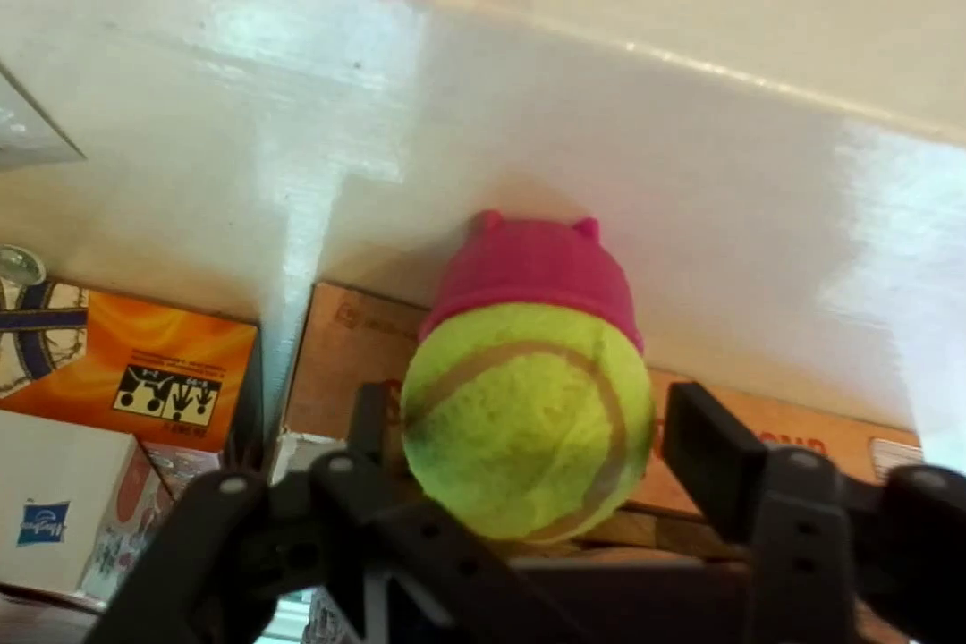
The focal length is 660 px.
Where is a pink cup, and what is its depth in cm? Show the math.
Location: (541, 263)
Endpoints: (442, 274), (629, 287)
Span in pixels = sqrt((629 - 442)**2 + (287 - 274)**2) = 187 px
Physical span ~ 5.0 cm
Depth = focal length * physical span / span in pixels = 660 * 5.0 / 187 = 17.6 cm
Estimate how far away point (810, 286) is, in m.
0.19
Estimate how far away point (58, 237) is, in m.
0.22
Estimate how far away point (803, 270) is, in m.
0.19
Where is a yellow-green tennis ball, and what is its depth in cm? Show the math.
Location: (526, 426)
Endpoints: (402, 413), (651, 431)
Span in pixels = sqrt((651 - 402)**2 + (431 - 413)**2) = 250 px
Physical span ~ 6.1 cm
Depth = focal length * physical span / span in pixels = 660 * 6.1 / 250 = 16.1 cm
